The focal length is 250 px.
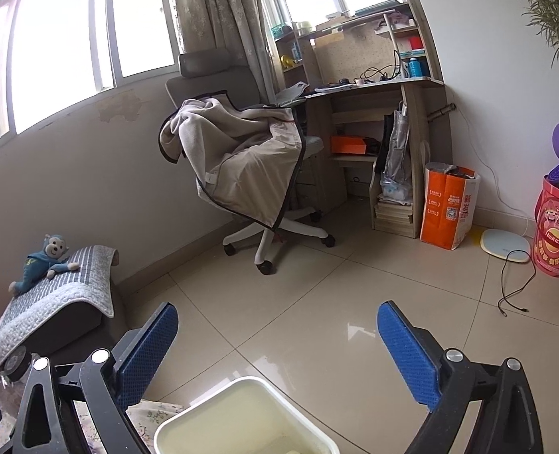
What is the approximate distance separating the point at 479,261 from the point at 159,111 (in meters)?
1.652

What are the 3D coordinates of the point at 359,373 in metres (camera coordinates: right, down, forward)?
(0.213, 0.384, 0.543)

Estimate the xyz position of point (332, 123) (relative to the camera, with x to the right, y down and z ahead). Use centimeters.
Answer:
(31.9, -62.9, 138.5)

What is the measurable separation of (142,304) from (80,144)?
0.855 meters

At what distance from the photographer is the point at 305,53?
1310mm

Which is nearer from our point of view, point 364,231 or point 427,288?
point 427,288

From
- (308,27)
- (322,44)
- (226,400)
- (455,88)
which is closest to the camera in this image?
(226,400)

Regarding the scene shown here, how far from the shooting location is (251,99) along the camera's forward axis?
121.4cm

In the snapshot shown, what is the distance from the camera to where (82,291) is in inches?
20.35

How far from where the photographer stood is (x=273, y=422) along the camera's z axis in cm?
38.0

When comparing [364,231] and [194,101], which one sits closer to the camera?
[194,101]

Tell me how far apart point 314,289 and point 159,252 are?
864 mm

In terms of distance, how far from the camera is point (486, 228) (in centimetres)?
88.9

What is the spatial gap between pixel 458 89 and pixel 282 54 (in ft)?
3.871

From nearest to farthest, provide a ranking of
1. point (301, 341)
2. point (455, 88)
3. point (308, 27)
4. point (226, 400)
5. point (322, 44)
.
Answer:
point (226, 400) → point (301, 341) → point (455, 88) → point (308, 27) → point (322, 44)

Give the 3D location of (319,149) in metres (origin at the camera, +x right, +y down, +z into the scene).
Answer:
(0.170, -0.337, 1.023)

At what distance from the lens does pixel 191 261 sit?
52.02 inches

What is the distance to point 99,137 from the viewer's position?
90.9cm

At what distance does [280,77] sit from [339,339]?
5.079 feet

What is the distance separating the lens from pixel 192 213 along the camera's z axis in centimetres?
132.9

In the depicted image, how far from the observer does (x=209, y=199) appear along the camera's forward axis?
0.816 metres

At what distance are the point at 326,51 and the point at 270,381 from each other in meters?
1.740
